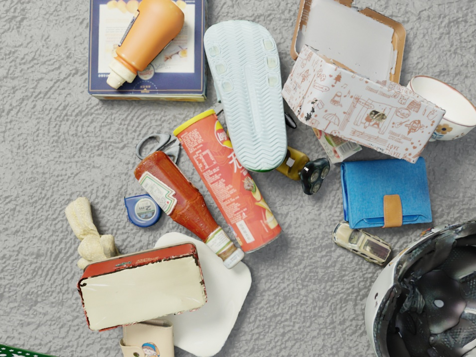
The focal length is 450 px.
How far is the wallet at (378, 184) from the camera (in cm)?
69.7
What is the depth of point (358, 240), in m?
0.685
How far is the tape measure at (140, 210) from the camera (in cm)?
71.8
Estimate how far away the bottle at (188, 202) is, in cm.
68.0
